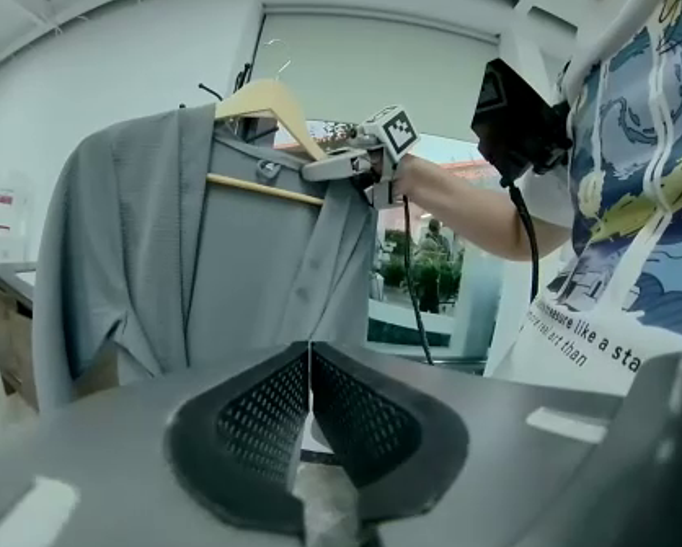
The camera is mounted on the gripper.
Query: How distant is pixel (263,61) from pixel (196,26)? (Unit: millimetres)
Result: around 493 mm
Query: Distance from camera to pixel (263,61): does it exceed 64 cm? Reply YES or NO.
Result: YES
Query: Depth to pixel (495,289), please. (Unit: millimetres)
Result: around 1463 mm
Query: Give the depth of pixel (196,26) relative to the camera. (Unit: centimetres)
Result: around 84.5 cm
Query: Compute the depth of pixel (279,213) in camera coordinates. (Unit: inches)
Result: around 13.4 in
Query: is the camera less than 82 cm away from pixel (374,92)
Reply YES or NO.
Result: NO
